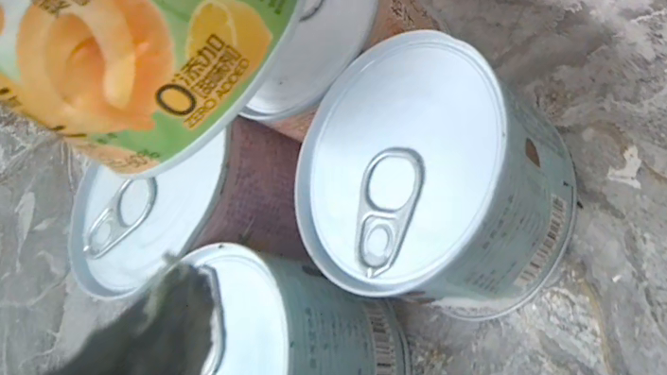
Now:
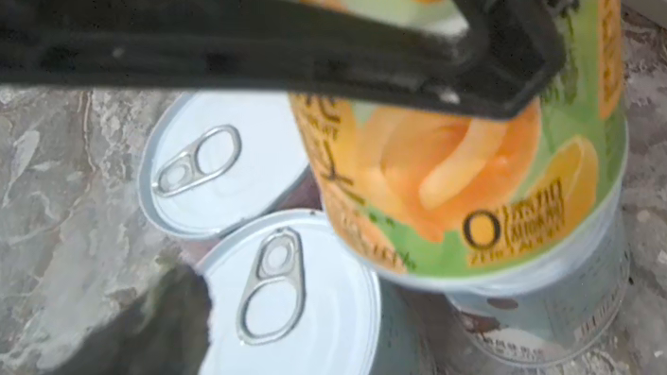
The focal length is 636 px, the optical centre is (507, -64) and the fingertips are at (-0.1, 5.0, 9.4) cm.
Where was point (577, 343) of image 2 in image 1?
[525, 289]
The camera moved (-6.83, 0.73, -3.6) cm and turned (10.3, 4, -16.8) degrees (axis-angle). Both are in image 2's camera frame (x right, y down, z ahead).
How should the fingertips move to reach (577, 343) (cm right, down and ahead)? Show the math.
In image 1: (525, 289)
Lens distortion: small
Corrected for the turn = (525, 289) rotated by (-10.3, -4, 16.8) degrees = (345, 440)
Disparity in x = 345 - 577 = -232 px
Pixels from centre = 345 - 507 = -162 px
Depth = (focal length * move right - pixels from centre * move ahead) / disparity = (636 * (-6.83) - (-162) * (-3.6)) / (-232) = (-4343.88 - 583.2) / (-232) = -4927.08 / (-232) = 21.2 cm
Right of the camera ≈ 2.4 cm
Down from the camera ≈ 12.8 cm
Offset = (right, down, depth) - fingertips = (2.4, 12.8, 21.2) - (-0.1, 5.0, 9.4) = (2.5, 7.8, 11.8) cm
Between the fingers? no
